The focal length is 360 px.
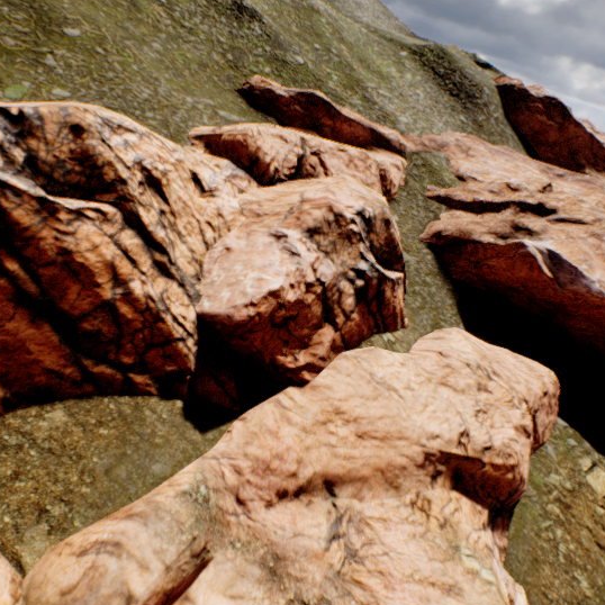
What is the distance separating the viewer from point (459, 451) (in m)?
17.7

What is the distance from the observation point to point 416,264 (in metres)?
31.0

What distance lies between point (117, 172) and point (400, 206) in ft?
86.6

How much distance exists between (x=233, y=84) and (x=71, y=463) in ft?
113

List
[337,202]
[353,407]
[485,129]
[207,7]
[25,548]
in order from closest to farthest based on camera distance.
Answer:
[25,548] → [353,407] → [337,202] → [207,7] → [485,129]

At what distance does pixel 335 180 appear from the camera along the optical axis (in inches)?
982

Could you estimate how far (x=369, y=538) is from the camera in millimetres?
14468

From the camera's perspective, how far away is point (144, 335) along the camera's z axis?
1542 centimetres

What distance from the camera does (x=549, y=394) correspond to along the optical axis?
25.1 meters

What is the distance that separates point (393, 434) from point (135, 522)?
38.6 ft

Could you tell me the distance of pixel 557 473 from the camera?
2343 cm

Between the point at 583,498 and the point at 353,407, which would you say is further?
the point at 583,498

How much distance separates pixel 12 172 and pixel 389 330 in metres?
20.6

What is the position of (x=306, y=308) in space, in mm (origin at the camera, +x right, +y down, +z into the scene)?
(185, 372, 18500)

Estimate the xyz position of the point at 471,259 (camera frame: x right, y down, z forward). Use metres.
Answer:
(14.44, -3.60, 31.29)

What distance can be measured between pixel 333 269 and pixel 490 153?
40.3 meters

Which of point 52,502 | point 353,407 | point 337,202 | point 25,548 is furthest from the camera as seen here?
point 337,202

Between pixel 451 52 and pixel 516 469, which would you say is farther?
pixel 451 52

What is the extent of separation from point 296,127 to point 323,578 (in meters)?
35.2

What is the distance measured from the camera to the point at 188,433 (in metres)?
15.6

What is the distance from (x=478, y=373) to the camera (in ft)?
71.6

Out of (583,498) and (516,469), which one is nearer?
(516,469)

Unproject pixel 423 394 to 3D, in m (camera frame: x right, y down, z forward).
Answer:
(6.71, 5.15, 19.86)
